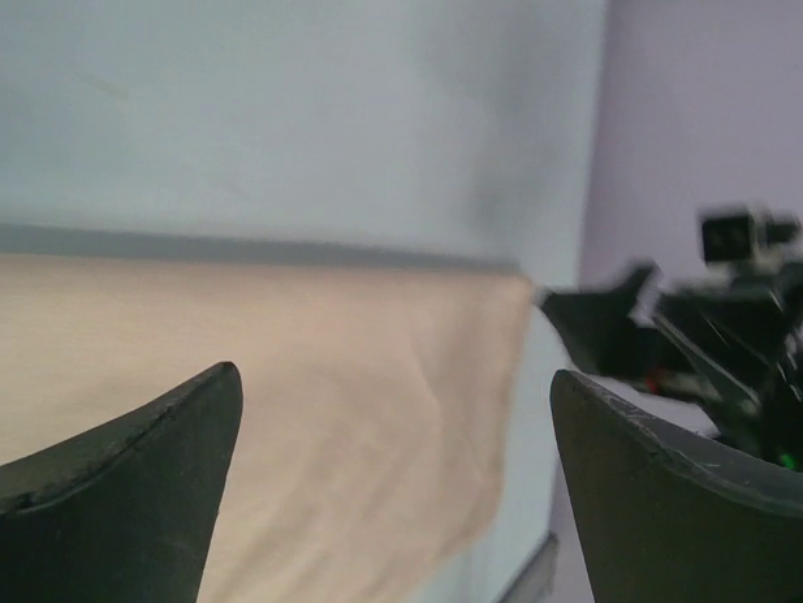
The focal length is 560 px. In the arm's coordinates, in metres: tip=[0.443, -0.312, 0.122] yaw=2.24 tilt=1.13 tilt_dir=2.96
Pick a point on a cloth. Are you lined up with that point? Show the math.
Cloth: pixel (12, 345)
Spot straight below the gripper: (146, 328)
Offset right in the picture ≈ -0.044 m
Offset up in the picture ≈ 0.004 m
Picture right, in the arm's axes = (cos(yaw), sin(yaw)) = (cos(2.24), sin(2.24)) = (-0.620, 0.784)
Picture up, in the arm's axes = (-sin(yaw), cos(yaw)) = (-0.784, -0.620)
Move = offset right × picture right + offset up × picture up = -0.044 × (-0.620, 0.784) + 0.004 × (-0.784, -0.620) = (0.024, -0.037) m
New position = tip + move = (0.443, -0.312) + (0.024, -0.037) = (0.467, -0.349) m
Distance to move = √(0.024² + (-0.037)²) = 0.044 m
Lined up (within 0.02 m)? 0.044 ≥ 0.02, so no
